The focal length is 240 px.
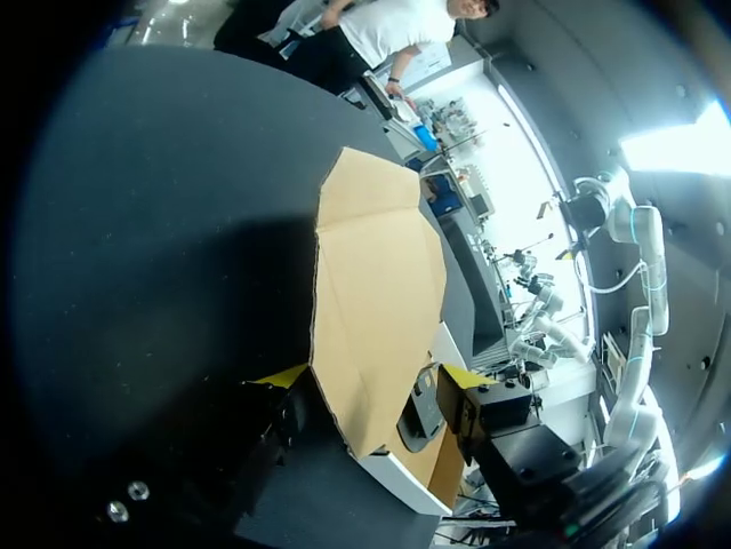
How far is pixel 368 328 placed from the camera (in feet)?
0.420

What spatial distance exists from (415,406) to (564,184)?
186.43 inches

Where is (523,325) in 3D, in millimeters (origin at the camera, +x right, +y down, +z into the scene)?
(1339, 387, 1868)

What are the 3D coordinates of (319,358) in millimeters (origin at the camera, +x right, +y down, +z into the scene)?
(-22, 29, 88)

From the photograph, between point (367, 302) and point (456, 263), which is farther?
point (456, 263)

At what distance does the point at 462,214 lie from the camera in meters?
1.440

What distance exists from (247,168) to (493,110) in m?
4.973

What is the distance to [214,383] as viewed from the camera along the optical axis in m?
0.102

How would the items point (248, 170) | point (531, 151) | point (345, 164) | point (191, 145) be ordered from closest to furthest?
1. point (345, 164)
2. point (191, 145)
3. point (248, 170)
4. point (531, 151)

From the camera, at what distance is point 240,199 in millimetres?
160

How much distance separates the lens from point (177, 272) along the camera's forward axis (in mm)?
104

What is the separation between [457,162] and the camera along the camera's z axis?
392.6 centimetres

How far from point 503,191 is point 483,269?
344.6 centimetres

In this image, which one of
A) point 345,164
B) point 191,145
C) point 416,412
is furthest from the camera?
point 416,412

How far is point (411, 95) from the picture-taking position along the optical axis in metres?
3.249

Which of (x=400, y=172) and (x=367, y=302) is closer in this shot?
(x=367, y=302)

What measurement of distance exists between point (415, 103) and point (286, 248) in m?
4.685

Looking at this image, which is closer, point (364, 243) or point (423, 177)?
point (364, 243)

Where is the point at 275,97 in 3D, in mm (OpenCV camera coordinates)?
(-140, -259, 241)

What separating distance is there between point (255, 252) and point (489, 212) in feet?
14.712

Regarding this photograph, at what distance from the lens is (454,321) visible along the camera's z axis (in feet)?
1.547

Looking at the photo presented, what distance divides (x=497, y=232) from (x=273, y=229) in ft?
15.183

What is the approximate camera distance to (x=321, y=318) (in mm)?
94
